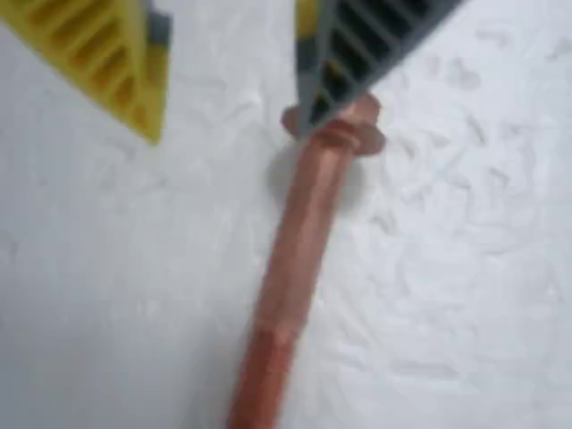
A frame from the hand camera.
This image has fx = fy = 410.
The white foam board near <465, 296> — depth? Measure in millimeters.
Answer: approximately 173 mm
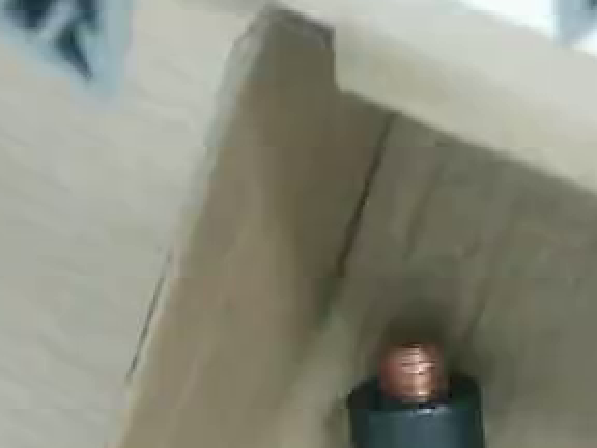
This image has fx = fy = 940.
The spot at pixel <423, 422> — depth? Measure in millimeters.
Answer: approximately 202 mm
